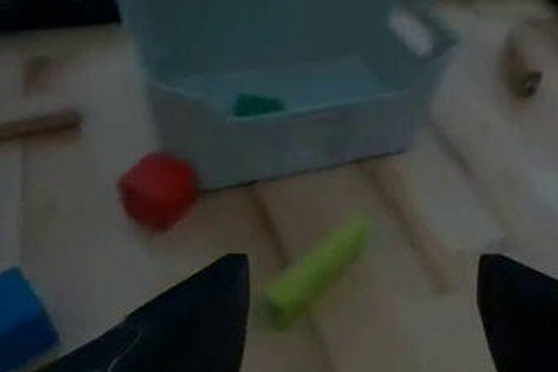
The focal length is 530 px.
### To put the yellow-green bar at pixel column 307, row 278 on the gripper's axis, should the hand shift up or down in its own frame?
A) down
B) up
A

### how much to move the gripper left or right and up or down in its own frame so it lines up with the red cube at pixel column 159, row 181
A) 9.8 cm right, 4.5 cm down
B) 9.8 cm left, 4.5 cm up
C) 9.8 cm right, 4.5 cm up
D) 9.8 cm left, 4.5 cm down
D

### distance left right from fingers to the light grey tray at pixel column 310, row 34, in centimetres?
1.7 cm left

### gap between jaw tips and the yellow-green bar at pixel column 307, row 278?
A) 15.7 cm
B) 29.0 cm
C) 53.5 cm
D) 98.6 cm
A

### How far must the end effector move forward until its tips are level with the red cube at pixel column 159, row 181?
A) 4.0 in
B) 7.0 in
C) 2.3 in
B

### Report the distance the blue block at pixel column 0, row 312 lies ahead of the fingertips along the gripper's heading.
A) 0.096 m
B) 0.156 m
A

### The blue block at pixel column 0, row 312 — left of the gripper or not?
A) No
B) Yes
B

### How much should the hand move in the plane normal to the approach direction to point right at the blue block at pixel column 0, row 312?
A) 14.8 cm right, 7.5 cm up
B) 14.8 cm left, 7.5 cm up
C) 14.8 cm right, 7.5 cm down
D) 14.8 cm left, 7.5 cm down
D

